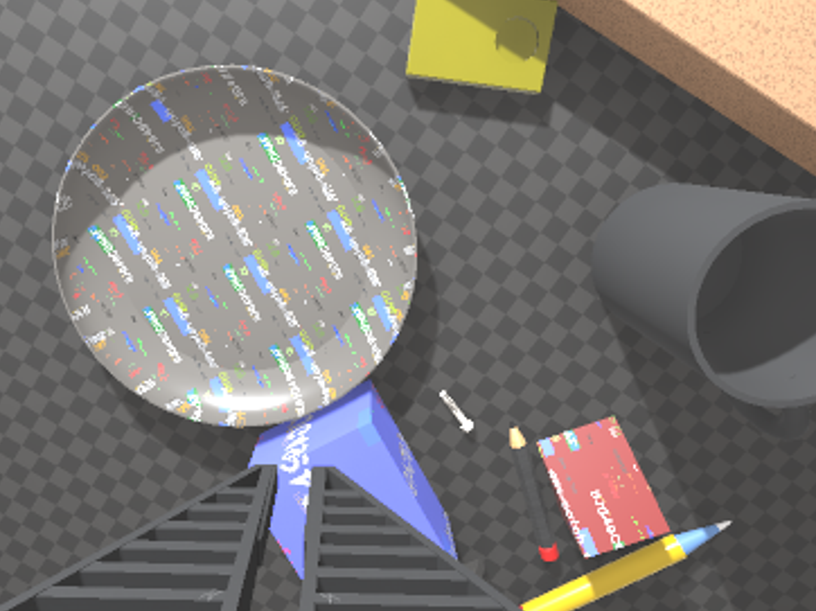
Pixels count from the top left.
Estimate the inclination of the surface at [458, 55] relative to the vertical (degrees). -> 90
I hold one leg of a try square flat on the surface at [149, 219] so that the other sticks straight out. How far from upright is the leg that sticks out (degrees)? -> 0
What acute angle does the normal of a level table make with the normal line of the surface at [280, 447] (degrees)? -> 90
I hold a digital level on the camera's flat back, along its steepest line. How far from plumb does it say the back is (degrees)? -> 75
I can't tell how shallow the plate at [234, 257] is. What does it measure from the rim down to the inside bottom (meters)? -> 0.022
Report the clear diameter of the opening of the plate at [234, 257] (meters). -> 0.183
